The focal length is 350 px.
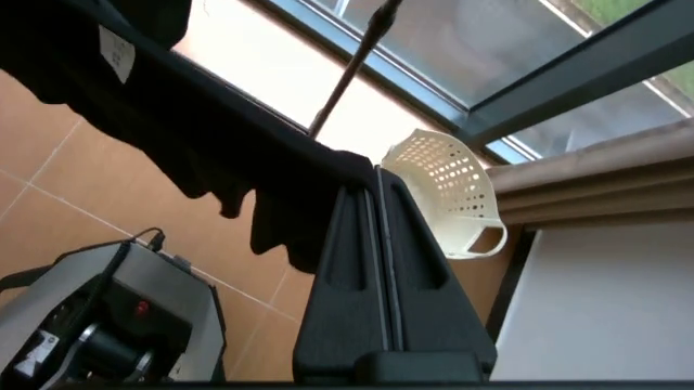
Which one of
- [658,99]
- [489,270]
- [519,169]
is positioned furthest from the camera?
[489,270]

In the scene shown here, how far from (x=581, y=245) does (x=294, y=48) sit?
127.1 cm

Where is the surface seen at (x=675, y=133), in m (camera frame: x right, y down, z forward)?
(0.720, -0.139, 0.758)

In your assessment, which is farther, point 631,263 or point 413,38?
point 413,38

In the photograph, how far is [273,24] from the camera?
134.6cm

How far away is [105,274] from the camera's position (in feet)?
2.805

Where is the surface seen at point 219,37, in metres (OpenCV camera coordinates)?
(-0.471, -0.594, 1.285)

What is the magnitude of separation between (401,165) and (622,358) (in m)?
0.863

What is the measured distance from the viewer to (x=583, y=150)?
0.968 metres

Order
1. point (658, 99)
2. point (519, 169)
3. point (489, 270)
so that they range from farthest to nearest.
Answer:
point (489, 270) → point (519, 169) → point (658, 99)

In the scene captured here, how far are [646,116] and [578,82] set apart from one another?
32.2cm

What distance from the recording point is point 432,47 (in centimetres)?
126.7

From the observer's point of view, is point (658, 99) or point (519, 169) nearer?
point (658, 99)

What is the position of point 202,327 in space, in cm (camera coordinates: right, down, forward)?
(-38.1, 34.6, 91.6)

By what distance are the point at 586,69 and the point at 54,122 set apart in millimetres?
1545

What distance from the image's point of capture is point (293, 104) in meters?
1.325

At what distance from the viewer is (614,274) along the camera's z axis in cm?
104.4

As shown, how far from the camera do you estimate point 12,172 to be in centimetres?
103.9

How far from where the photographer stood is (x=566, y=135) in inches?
49.20

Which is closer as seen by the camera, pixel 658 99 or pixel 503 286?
pixel 658 99

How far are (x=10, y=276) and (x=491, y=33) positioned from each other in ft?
4.814

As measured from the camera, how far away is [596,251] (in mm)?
1130

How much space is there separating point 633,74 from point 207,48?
4.195 feet
